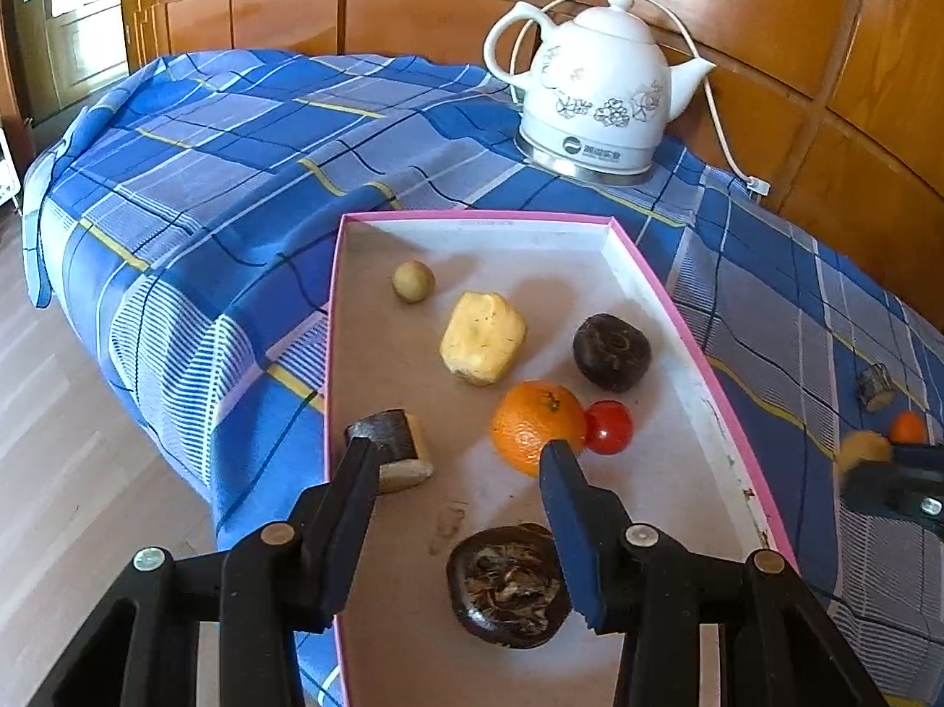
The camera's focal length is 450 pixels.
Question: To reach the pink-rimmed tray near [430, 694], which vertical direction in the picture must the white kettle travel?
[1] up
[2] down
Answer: 2

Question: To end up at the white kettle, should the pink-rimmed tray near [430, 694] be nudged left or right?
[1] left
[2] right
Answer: 2

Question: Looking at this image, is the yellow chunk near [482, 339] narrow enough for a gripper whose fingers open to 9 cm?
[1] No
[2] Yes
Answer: 2

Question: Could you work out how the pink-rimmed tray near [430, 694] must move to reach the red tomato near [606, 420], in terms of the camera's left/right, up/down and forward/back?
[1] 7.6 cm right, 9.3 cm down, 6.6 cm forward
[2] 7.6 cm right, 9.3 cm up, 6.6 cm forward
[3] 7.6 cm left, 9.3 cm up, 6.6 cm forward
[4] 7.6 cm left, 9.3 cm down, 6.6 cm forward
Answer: 2

